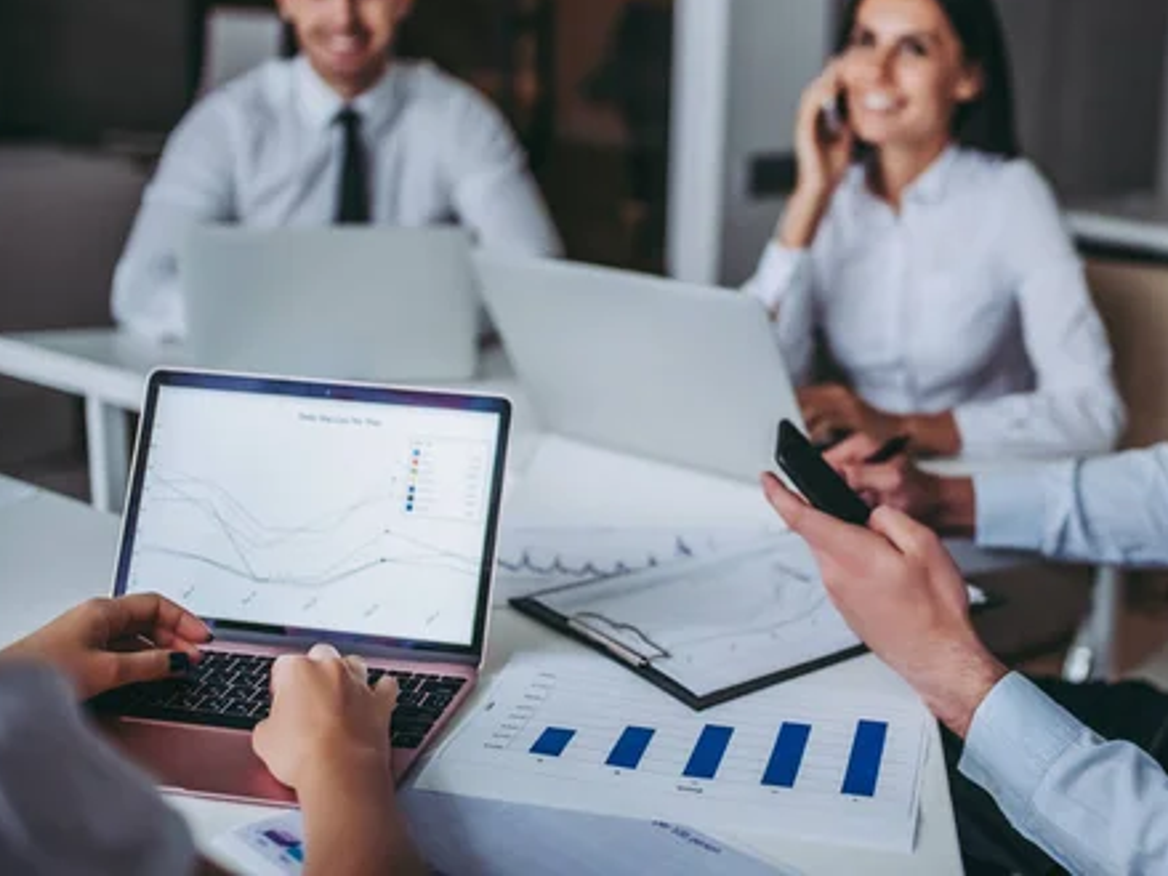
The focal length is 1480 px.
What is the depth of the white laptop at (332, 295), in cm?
187.6
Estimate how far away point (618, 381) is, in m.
1.656
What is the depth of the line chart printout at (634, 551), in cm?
143.9
